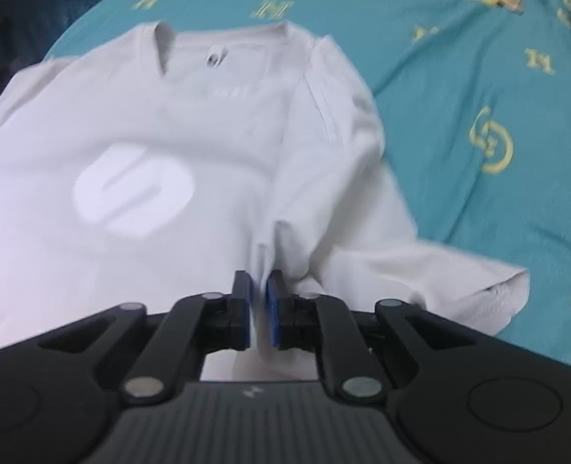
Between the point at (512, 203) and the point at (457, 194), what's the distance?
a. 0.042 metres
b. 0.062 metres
b. 0.062 metres
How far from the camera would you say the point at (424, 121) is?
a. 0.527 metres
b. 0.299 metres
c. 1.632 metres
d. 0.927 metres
b. 0.299 metres
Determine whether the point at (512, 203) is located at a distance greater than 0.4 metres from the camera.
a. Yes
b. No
b. No
